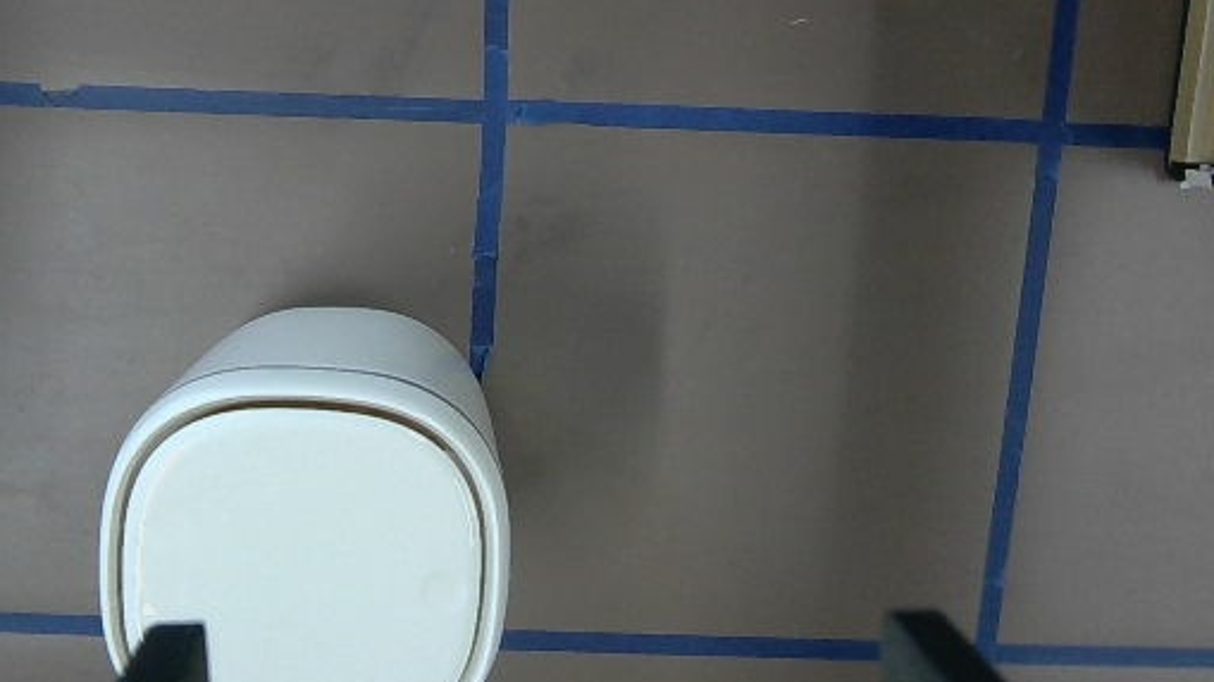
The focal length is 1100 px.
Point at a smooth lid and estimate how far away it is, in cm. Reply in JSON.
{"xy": [316, 532], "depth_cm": 34.5}
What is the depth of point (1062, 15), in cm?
45.3
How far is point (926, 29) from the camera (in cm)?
45.3
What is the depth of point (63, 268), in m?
0.469
